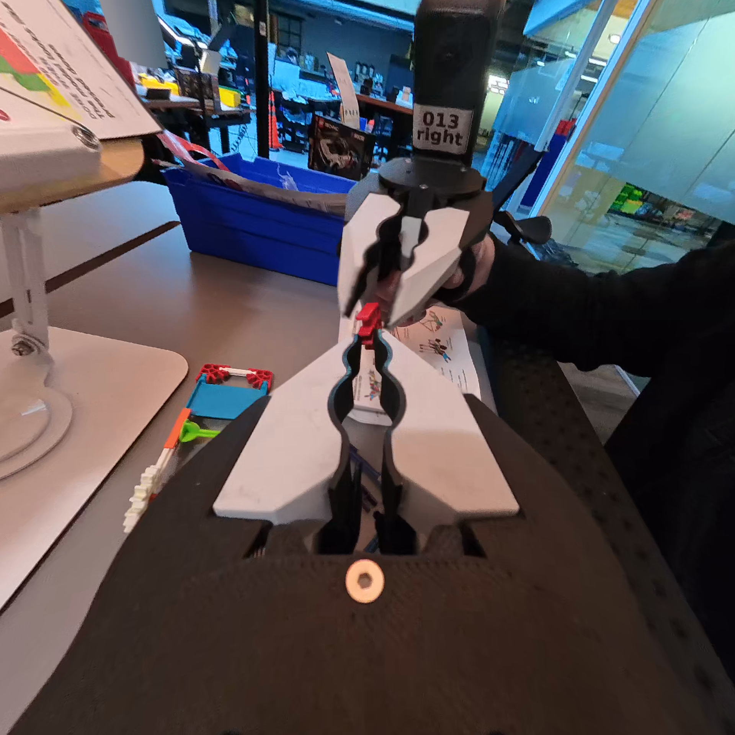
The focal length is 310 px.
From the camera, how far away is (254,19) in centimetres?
106.5

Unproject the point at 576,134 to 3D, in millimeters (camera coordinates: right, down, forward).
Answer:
(2254, -2514, 3328)

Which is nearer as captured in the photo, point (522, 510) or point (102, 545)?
point (522, 510)

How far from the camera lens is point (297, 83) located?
15.484ft

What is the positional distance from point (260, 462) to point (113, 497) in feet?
0.657

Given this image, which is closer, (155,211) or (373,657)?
(373,657)

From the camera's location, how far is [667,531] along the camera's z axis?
264mm

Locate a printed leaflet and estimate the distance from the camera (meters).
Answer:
(445,350), 0.360 meters

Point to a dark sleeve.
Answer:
(528, 295)

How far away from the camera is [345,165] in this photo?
1619 mm

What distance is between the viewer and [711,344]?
28.4 cm

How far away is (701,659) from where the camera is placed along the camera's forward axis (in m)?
0.182

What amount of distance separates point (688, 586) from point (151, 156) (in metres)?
3.246

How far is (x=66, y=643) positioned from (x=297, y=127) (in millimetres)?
5879

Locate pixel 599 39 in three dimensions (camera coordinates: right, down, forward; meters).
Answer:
(2.542, -3.600, 3.382)

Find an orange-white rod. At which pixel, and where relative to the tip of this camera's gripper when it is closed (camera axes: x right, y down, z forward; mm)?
(167, 449), offset (-139, 72, 62)

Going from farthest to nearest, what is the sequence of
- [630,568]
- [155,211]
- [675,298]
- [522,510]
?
1. [155,211]
2. [675,298]
3. [630,568]
4. [522,510]

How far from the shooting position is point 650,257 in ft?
11.088

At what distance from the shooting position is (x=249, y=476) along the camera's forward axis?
0.230ft

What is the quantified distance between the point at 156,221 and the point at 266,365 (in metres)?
0.388
